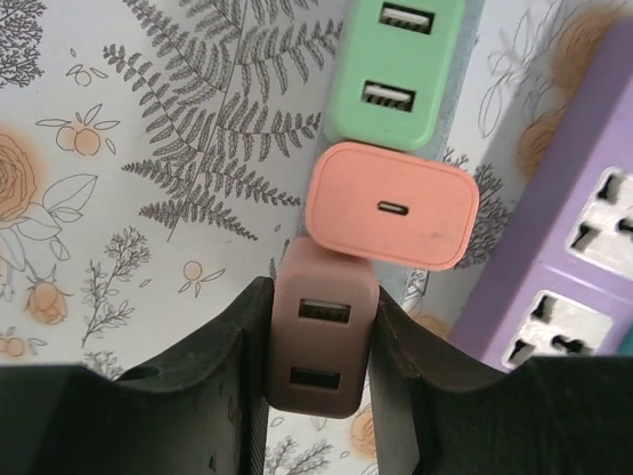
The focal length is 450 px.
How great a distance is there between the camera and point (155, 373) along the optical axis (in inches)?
2.82

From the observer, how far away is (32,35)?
170 millimetres

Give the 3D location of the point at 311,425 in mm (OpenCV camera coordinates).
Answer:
(-2, 88, 211)

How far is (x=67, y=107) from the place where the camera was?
0.176 metres

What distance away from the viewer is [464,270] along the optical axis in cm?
19.7

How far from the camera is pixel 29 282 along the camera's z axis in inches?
7.51

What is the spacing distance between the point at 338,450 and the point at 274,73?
0.173 m

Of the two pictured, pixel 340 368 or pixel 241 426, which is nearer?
pixel 241 426

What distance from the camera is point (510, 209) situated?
0.628ft

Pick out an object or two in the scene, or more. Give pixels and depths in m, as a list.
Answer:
- green plug (392, 56): 0.104 m
- brown USB plug (317, 341): 0.113 m
- pink plug (389, 207): 0.111 m

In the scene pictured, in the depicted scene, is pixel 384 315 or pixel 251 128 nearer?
pixel 384 315

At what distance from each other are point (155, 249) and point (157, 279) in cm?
1.3

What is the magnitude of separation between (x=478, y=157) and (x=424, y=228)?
91 mm

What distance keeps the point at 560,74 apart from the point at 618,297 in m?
0.091

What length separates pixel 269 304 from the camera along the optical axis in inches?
5.08

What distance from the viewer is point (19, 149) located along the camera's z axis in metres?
0.179

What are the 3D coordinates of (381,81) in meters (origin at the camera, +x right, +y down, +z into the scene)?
(0.015, -0.036, 0.104)

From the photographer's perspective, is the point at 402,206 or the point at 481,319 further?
the point at 481,319
